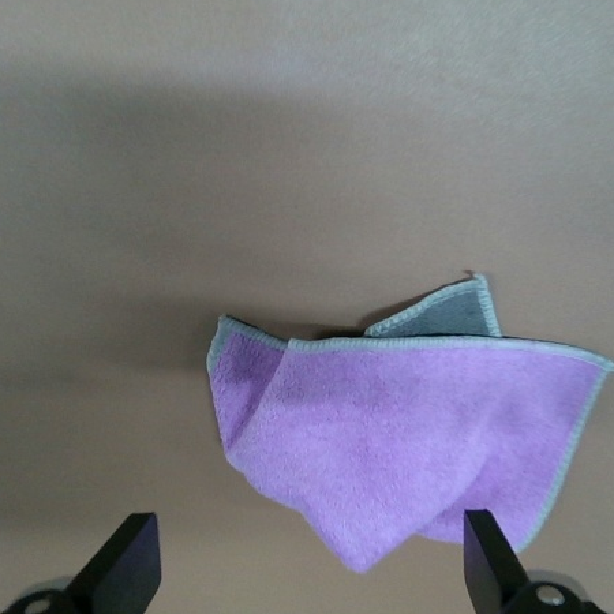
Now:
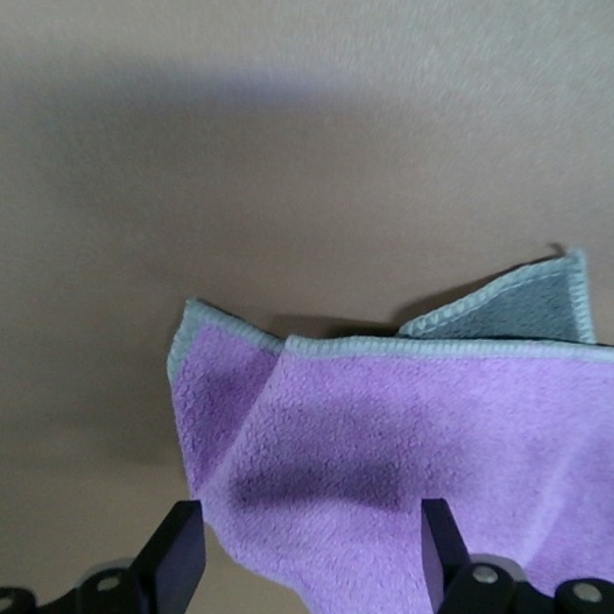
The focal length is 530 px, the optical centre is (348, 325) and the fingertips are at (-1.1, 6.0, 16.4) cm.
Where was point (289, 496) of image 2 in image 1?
[293, 447]
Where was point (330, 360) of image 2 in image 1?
[318, 354]
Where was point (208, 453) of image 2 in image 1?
[236, 421]
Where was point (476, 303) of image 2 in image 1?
[415, 312]
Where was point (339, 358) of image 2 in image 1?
[323, 352]
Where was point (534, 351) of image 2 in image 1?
[457, 343]
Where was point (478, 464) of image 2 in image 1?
[422, 422]
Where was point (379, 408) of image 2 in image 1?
[352, 385]
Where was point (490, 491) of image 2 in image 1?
[431, 440]
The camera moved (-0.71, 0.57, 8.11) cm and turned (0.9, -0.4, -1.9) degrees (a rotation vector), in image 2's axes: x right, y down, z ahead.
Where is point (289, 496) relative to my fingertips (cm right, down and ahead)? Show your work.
Match in image 1: (293, 447)
Lens distortion: small
Without the rotation = (293, 447) rotated by (-0.9, 0.4, 1.9) degrees = (292, 454)
Shift in y = 454 - 496 = -42 px
Pixels from centre = 454 - 325 = 129 px
Depth = (focal length * move down - pixels from centre * move ahead) / shift = (530 * 0.57 - 129 * 8.11) / (-42) = (302.1 - 1046.19) / (-42) = -744.09 / (-42) = 17.7 cm
Right of the camera = (x - centre x) * depth / focal length = (289 - 348) * 17.7 / 530 = -2.0 cm
Down from the camera = (y - centre y) * depth / focal length = (496 - 325) * 17.7 / 530 = 5.7 cm
Offset = (right, down, depth) - fingertips = (-2.0, 5.7, 17.7) - (-1.1, 6.0, 16.4) = (-0.9, -0.3, 1.3) cm
Between the fingers? maybe
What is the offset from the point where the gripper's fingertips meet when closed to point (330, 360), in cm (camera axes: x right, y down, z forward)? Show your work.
Match in image 1: (318, 354)
Lens distortion: small
Without the rotation = (318, 354) rotated by (-0.9, 0.4, 1.9) degrees = (321, 361)
Shift in x = 321 - 330 = -9 px, too small to triangulate
Depth ~ 16.3 cm
Right of the camera = (x - centre x) * depth / focal length = (330 - 348) * 16.3 / 530 = -0.6 cm
Down from the camera = (y - centre y) * depth / focal length = (360 - 325) * 16.3 / 530 = 1.1 cm
Offset = (right, down, depth) - fingertips = (-0.6, 1.1, 16.3) - (-1.1, 6.0, 16.4) = (0.5, -4.9, -0.1) cm
Between the fingers? no
